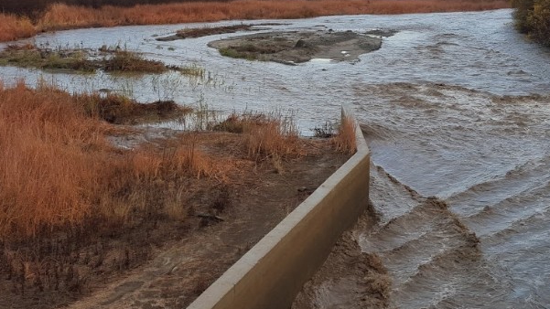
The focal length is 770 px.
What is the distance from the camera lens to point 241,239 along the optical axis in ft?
24.0

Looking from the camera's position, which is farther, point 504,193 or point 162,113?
point 162,113

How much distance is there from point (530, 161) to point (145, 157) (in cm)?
651

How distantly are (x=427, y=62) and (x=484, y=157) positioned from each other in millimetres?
13643

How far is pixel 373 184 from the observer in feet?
36.0

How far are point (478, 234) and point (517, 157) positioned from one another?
4.09 m

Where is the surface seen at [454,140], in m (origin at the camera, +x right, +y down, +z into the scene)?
(3.28, -0.27, 14.08)

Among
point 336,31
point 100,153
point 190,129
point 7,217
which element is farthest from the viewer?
point 336,31

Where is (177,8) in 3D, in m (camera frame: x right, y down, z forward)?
(-5.86, -8.74, 45.54)

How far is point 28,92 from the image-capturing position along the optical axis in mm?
13556

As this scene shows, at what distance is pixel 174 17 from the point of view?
42.0 metres

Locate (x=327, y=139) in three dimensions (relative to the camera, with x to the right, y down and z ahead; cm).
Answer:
(82, -24, 1213)

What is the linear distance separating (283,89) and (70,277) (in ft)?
44.4

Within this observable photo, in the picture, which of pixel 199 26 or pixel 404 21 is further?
pixel 404 21

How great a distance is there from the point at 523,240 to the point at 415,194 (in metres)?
1.93

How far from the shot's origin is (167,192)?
28.1 ft

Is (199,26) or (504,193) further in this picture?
(199,26)

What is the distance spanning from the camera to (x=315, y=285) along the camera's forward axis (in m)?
7.42

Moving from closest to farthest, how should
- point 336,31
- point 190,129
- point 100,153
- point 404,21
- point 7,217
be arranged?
point 7,217 < point 100,153 < point 190,129 < point 336,31 < point 404,21

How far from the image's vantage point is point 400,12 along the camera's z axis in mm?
53842

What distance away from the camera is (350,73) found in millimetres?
22781

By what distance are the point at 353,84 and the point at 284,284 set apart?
14328mm

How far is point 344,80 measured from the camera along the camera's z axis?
21.2m
